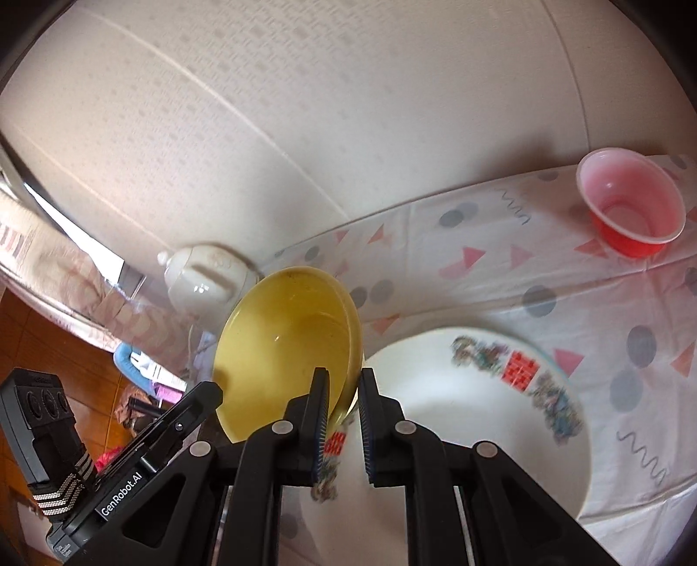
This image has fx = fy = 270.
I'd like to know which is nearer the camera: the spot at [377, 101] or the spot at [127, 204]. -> The spot at [377, 101].
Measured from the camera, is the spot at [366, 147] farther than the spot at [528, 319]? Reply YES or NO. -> YES.
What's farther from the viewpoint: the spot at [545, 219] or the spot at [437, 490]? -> The spot at [545, 219].
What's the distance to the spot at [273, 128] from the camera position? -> 11.1in.
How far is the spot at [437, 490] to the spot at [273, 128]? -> 14.7in.
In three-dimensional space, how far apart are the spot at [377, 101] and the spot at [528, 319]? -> 10.7in.
